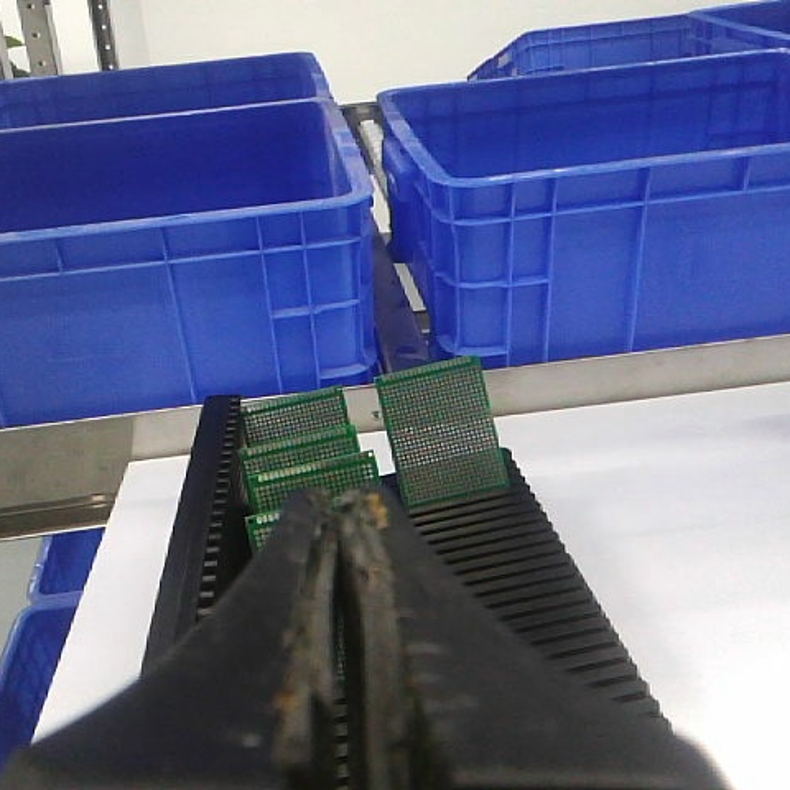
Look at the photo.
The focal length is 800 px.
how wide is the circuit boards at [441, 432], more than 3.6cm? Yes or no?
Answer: yes
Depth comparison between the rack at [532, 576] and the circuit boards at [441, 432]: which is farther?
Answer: The circuit boards is more distant.
